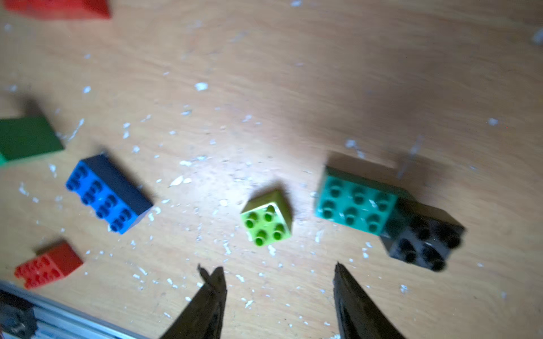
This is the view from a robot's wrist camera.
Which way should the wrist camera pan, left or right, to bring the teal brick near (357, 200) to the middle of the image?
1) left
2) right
2
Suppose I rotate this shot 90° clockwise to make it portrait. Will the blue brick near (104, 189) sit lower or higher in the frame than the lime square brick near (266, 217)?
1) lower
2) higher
2
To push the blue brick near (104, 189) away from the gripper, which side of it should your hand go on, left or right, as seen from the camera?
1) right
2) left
1
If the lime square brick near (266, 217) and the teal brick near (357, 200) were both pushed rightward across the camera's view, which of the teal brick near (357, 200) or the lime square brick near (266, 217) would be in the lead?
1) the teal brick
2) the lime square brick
1
